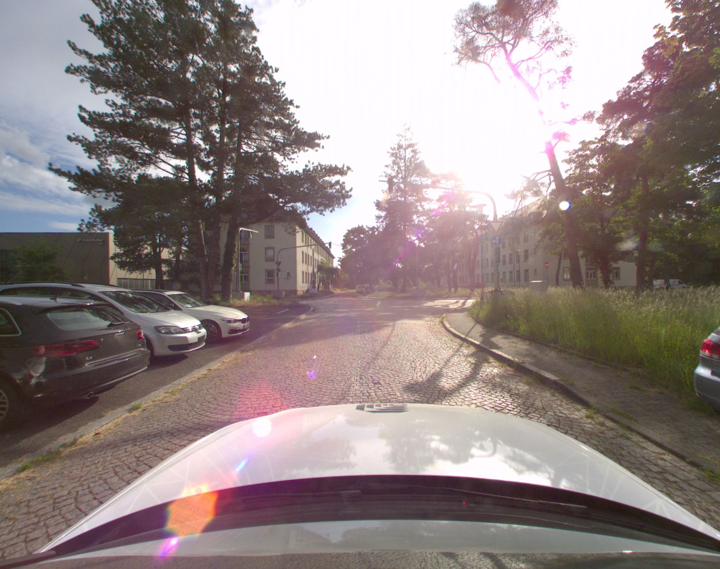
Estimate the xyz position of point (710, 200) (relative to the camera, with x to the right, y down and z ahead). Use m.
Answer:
(17.78, -4.21, 14.93)

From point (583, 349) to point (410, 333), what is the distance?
4.93 m

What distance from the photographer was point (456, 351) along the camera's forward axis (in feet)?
24.1

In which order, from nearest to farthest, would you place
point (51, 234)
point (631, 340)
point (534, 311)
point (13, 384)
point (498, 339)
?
1. point (13, 384)
2. point (631, 340)
3. point (498, 339)
4. point (534, 311)
5. point (51, 234)

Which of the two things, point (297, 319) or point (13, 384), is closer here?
point (13, 384)

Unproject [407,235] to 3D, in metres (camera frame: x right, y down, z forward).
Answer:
(7.10, -7.17, 46.35)

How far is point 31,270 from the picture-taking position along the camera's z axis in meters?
36.7

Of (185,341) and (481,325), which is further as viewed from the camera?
(481,325)

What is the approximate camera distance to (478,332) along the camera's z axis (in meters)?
9.60

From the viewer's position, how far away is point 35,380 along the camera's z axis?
12.1 feet

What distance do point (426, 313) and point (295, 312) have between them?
7824 millimetres

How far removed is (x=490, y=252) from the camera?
233ft

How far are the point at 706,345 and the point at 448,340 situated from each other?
241 inches

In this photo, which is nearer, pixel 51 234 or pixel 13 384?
pixel 13 384

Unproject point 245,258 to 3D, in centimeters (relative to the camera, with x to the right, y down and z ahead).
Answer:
(-1966, -445, 5570)

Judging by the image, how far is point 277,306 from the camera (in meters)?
22.1

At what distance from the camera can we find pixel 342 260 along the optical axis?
58.8 metres

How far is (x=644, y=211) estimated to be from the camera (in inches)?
699

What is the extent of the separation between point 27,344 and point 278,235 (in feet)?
157

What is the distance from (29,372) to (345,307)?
1980cm

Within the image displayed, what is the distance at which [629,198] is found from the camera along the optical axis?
919 inches

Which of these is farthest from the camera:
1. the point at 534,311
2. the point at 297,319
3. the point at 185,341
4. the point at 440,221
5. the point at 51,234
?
the point at 51,234

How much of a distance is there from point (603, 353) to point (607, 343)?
0.25 meters
